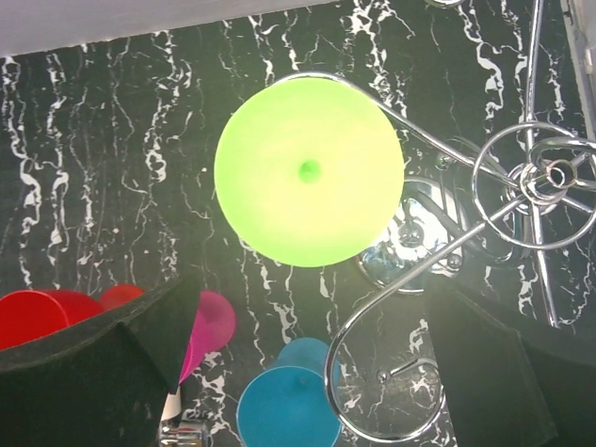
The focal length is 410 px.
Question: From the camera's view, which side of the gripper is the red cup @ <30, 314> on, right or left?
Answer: left

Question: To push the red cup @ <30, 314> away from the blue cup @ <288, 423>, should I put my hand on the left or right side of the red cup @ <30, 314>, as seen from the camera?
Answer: right

